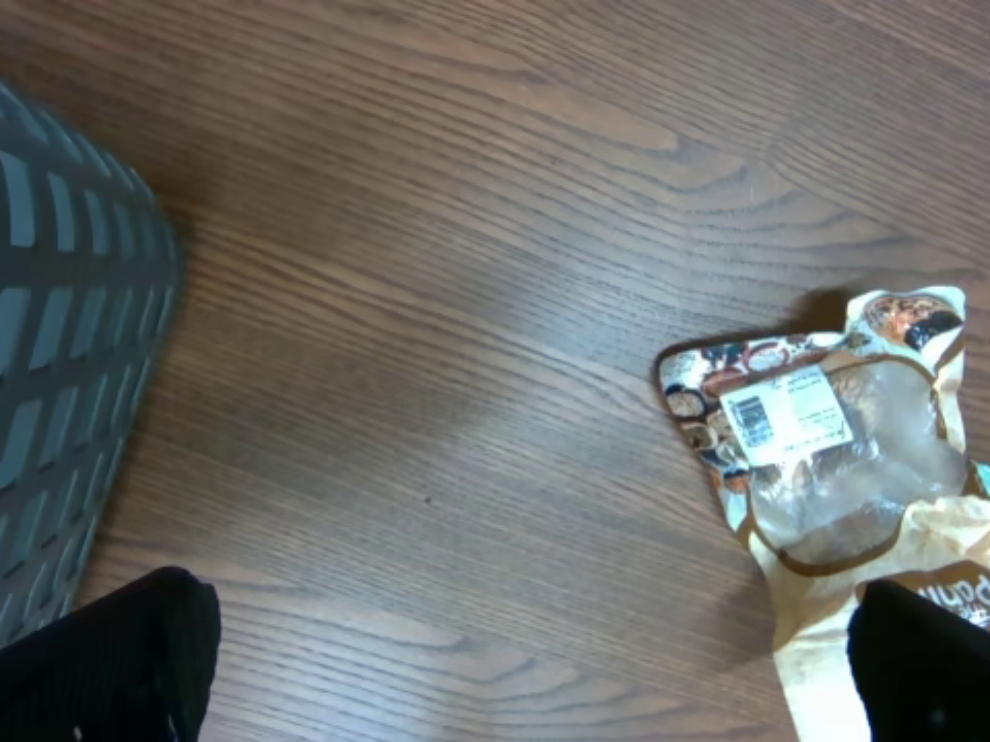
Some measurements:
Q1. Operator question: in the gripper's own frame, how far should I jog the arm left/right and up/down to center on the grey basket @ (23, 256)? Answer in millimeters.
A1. 123 mm to the left / 27 mm up.

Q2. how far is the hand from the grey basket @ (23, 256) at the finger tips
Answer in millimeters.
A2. 153 mm.

